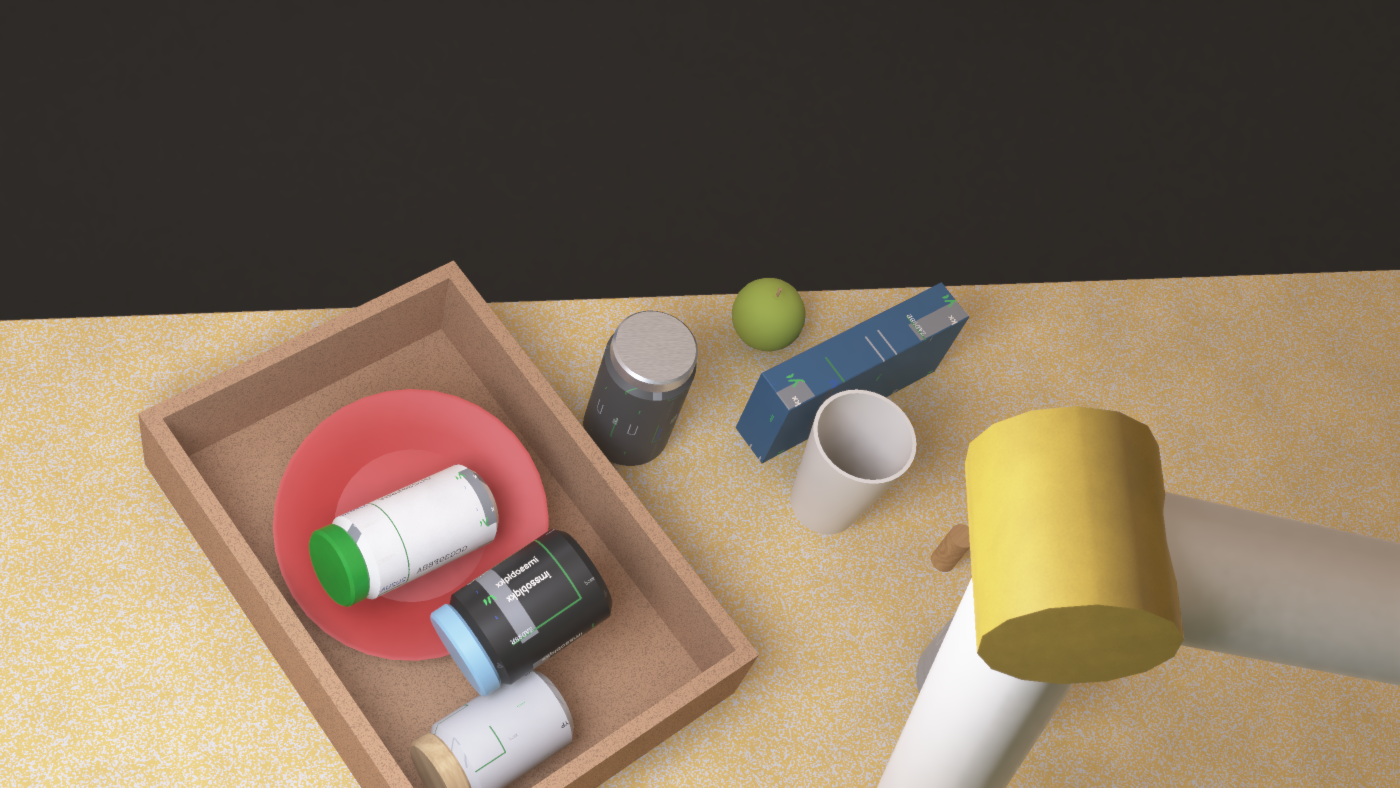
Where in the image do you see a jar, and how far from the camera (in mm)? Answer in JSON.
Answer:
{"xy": [641, 387], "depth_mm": 1220}

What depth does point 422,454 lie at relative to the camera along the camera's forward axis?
1223mm

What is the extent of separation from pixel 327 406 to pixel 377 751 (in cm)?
30.5

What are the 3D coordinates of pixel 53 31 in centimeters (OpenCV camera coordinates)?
(-83.3, -46.7, 218.9)

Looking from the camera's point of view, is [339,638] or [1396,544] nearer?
[1396,544]

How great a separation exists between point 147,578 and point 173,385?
15.8 cm

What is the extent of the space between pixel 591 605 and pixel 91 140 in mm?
1283

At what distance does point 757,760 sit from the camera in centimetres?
122.1

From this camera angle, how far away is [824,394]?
4.244 feet

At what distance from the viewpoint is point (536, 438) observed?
129.0cm

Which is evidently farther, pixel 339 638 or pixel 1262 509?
pixel 1262 509

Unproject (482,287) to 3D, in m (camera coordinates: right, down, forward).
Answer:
(-0.273, -0.134, 2.132)

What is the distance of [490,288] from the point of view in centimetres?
213.4

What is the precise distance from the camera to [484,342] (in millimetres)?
1285

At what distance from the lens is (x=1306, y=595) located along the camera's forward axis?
688mm

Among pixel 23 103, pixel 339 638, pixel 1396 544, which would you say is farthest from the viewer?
pixel 23 103

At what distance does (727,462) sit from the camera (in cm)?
134.1

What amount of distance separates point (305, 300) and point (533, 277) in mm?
285
